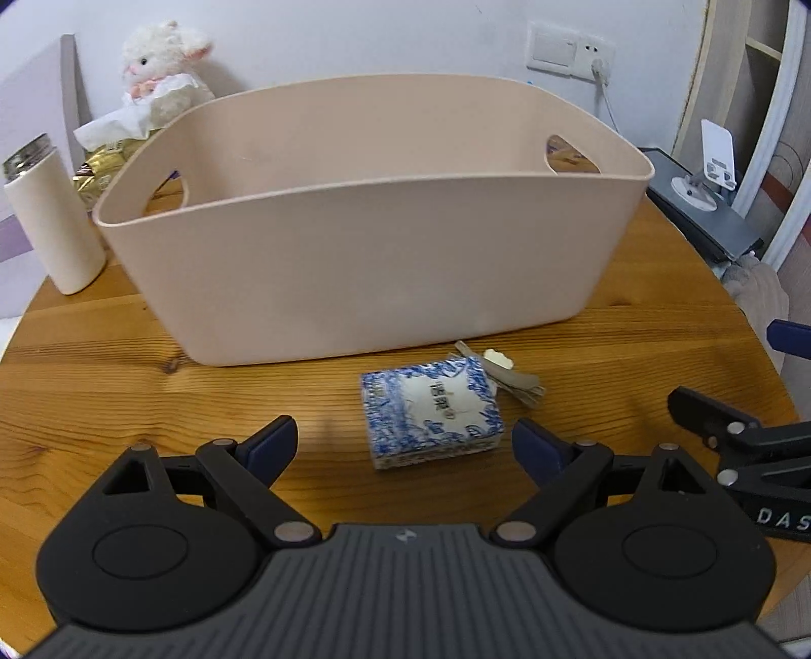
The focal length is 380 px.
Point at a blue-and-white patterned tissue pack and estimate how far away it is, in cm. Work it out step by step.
Position in the image: (430, 410)
Edge pixels: (366, 423), (495, 399)
Apparent size = sqrt((495 - 366)**2 + (423 - 399)**2) = 131 px
Actual size ~ 6.4 cm
Distance = focal length * actual size / apparent size = 380 * 6.4 / 131 = 18.6 cm
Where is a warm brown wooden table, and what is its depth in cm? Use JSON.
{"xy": [101, 365], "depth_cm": 21.4}
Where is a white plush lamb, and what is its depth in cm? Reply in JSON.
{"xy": [165, 71], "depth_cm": 35.0}
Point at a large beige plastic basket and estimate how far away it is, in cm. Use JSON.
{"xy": [375, 244], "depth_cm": 14.9}
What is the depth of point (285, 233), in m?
0.136
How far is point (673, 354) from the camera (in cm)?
22.9
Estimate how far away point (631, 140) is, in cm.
61.7
